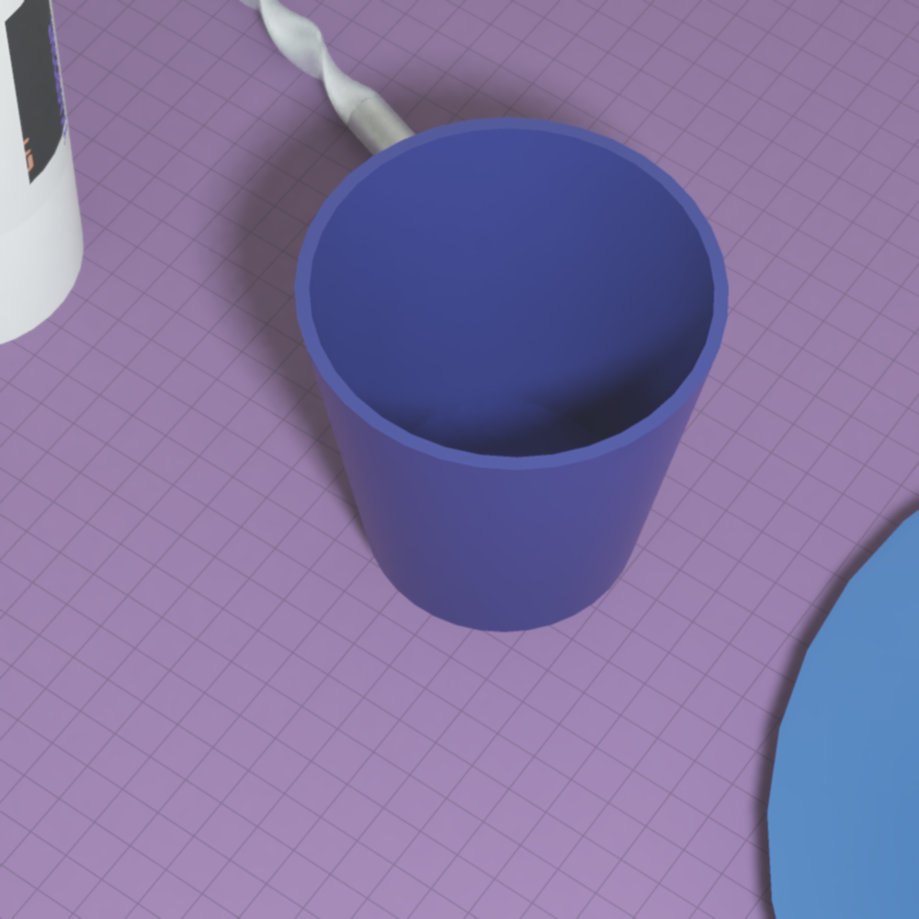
Along the camera's viewing axis, the cup near column 508, row 354 is 76cm out.
Along the camera's viewing axis, the spot at column 131, row 55 is 83cm out.
Along the camera's viewing axis, the spot at column 585, row 524 is 69cm out.
Along the camera's viewing axis, the spot at column 535, row 470 is 66cm out.
Along the camera's viewing axis, the spot at column 749, row 299 is 79cm out.
Along the camera's viewing axis, the spot at column 683, row 119 is 82cm out.
Relative to the camera, the spot at column 92, row 824 sits at a depth of 71cm.
The vector from the cup near column 508, row 354 to the spot at column 749, row 299 has a length of 7cm.
